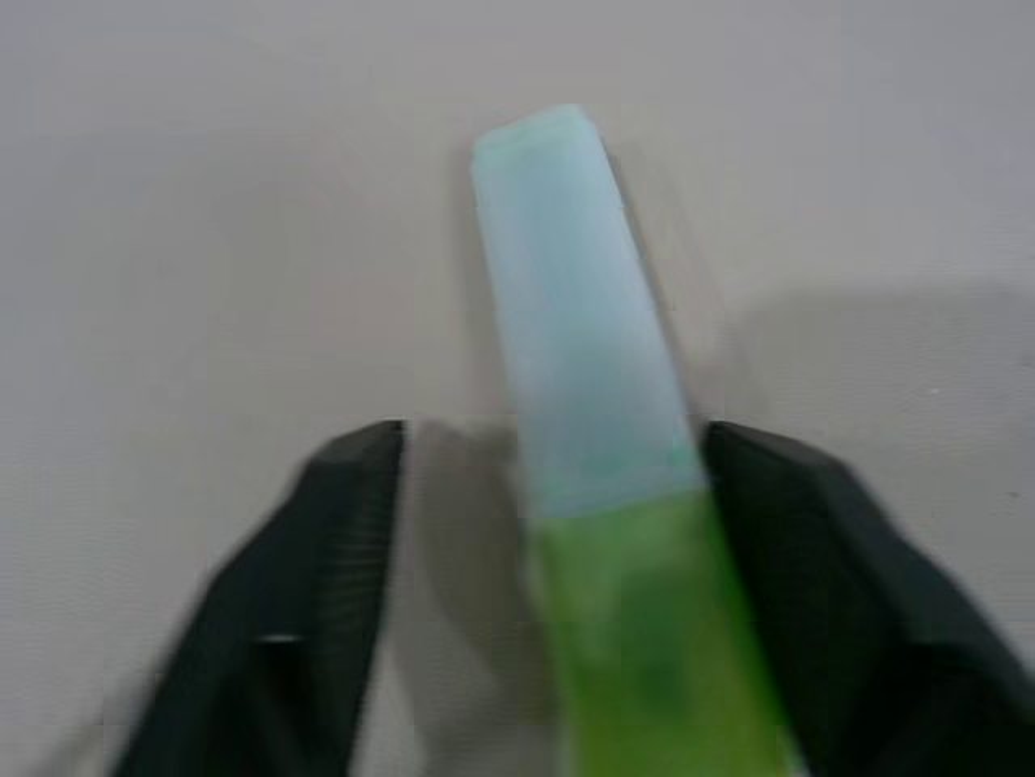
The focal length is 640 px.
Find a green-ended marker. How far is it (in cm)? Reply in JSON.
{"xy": [667, 692], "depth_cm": 7.7}
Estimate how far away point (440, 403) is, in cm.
11.0
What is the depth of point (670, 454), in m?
0.091
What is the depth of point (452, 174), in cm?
12.5
